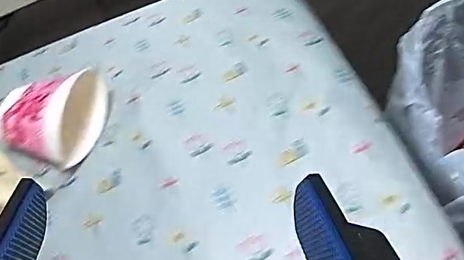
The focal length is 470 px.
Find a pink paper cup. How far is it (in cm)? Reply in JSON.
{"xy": [55, 120], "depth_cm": 35.3}
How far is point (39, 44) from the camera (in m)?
0.581
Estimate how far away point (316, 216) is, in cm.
9.9
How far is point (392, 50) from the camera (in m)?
0.728
